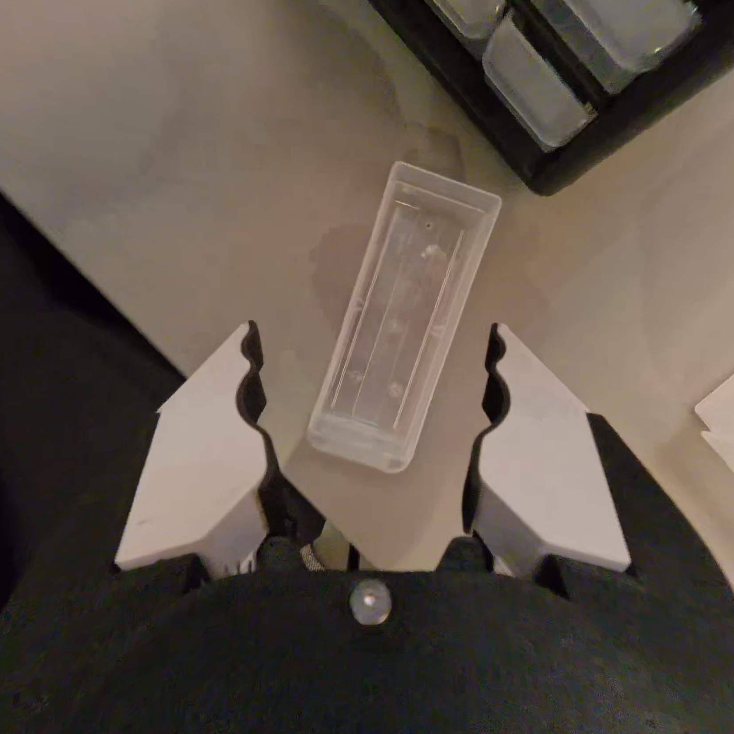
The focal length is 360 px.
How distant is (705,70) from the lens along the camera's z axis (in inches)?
3.81

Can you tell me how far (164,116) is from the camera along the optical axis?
202mm

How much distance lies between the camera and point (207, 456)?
77 millimetres

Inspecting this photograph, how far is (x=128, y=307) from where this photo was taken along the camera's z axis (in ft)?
0.707

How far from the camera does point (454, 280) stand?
211 millimetres

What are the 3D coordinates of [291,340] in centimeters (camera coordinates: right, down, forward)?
(-4.5, -1.7, 21.7)

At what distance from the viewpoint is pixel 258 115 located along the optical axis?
0.661ft

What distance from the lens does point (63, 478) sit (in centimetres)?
23.0

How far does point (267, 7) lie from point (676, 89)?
21.2cm

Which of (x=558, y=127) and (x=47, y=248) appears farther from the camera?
(x=47, y=248)

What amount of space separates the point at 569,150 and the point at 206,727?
21.0 cm

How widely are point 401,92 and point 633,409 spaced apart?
236 millimetres

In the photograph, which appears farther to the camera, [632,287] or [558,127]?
[632,287]

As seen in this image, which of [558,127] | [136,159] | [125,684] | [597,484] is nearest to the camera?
[125,684]

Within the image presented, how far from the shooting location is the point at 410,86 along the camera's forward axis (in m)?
0.198

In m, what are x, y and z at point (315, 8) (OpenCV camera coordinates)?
(-0.028, -0.203, 0.194)

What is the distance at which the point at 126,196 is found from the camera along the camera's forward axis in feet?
0.683

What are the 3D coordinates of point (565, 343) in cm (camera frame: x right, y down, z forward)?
(12.2, -1.5, 21.5)

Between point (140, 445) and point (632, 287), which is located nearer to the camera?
point (140, 445)

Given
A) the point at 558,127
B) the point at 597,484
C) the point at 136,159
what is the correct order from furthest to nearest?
the point at 136,159 → the point at 558,127 → the point at 597,484

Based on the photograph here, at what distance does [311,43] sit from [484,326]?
190mm

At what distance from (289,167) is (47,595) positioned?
0.213m

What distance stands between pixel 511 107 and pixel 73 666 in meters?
0.243
